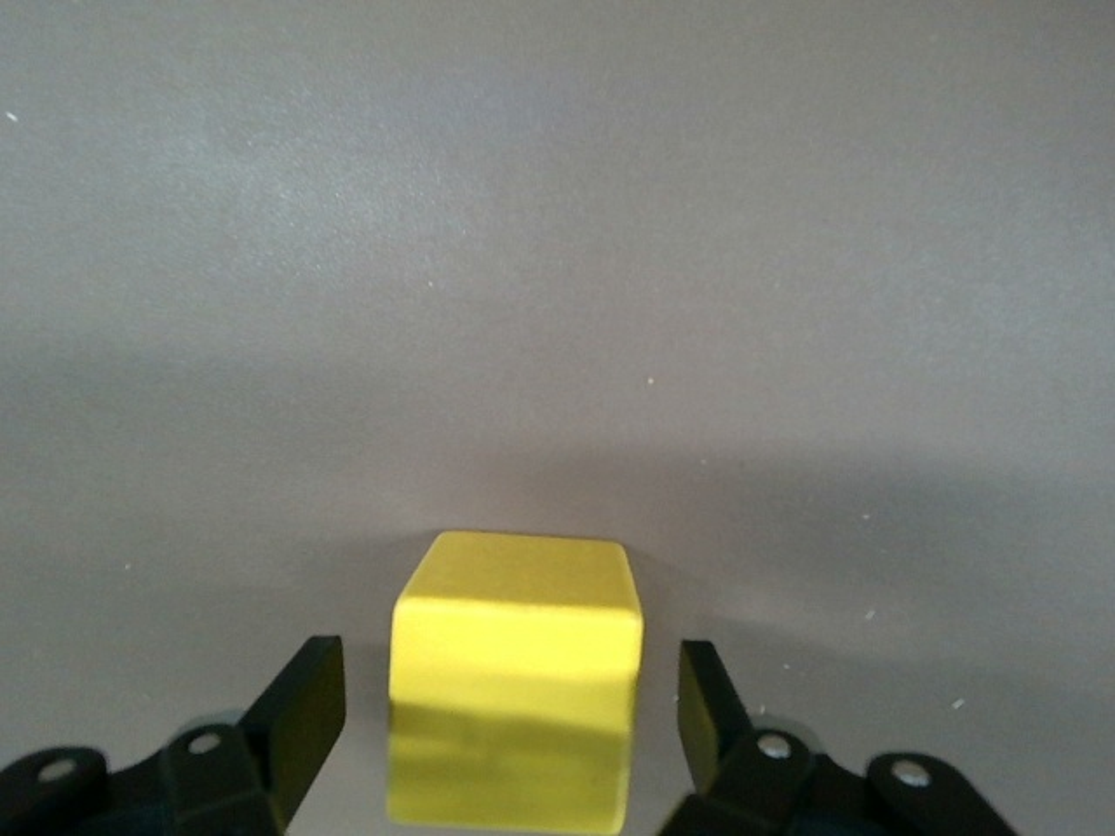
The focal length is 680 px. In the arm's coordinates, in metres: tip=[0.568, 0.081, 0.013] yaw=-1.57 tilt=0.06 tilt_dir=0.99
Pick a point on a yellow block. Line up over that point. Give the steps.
Yellow block: pixel (513, 697)
Going straight down, the gripper lands at: (517, 666)
Error right in the image ≈ 0.001 m
Error up in the image ≈ 0.005 m, ignoring height (the point only appears below the landing spot because of the viewpoint)
Image right, in the arm's axes = (cos(yaw), sin(yaw)) = (cos(-1.57), sin(-1.57)) = (0.001, -1.000)
Image up, in the arm's axes = (-sin(yaw), cos(yaw)) = (1.000, 0.001)
Move = error right · image right + error up · image up = 0.001 · (0.001, -1.000) + 0.005 · (1.000, 0.001) = (0.005, -0.001) m
Goal = tip + move = (0.568, 0.081) + (0.005, -0.001) = (0.573, 0.080) m
Distance to move = √(0.005² + (-0.001)²) = 0.005 m
Already lined up (within 0.02 m)? 0.005 < 0.02, so yes
